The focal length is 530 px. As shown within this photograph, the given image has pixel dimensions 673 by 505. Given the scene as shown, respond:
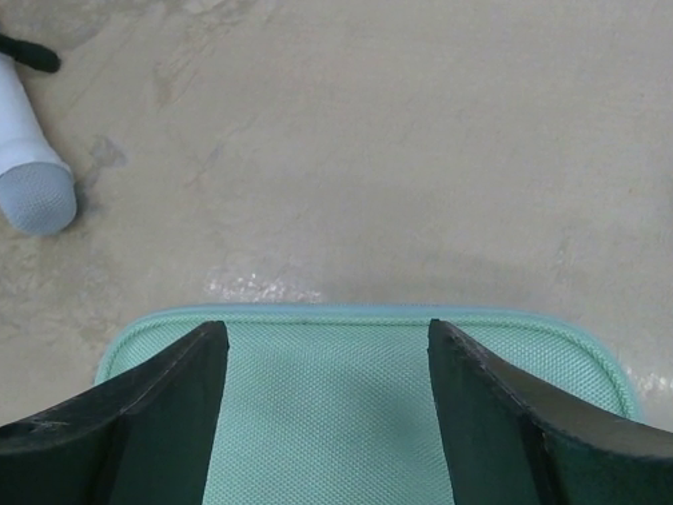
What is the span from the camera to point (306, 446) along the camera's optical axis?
7.96 inches

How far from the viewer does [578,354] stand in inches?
7.11

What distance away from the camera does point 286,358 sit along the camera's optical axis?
0.21m

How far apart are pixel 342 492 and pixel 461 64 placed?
0.834ft

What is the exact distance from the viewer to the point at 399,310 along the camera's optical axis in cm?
20.2

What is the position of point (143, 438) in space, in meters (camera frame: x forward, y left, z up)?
(0.083, 0.031, -0.030)

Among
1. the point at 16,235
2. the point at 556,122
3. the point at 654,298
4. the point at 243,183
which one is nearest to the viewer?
the point at 654,298

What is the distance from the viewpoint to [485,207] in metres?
0.30

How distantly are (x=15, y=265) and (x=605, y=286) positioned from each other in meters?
0.37

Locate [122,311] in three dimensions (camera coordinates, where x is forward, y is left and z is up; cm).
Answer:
(33.4, 13.8, -3.8)

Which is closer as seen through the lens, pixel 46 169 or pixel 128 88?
pixel 46 169

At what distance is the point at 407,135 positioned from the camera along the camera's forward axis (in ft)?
1.06

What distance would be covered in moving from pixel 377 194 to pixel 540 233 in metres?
0.10

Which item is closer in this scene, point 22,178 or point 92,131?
point 22,178

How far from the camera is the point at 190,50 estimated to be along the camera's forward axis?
36.6 cm

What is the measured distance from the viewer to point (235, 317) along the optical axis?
8.71 inches

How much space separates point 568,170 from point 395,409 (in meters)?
0.18

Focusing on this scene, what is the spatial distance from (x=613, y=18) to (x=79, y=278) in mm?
370

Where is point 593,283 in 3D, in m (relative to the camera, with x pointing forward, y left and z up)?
(0.283, -0.139, -0.017)

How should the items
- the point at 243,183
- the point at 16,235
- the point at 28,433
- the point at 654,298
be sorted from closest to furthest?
1. the point at 28,433
2. the point at 654,298
3. the point at 243,183
4. the point at 16,235

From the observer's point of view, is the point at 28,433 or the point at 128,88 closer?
the point at 28,433

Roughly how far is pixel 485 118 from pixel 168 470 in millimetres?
277

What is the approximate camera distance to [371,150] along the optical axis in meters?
0.32
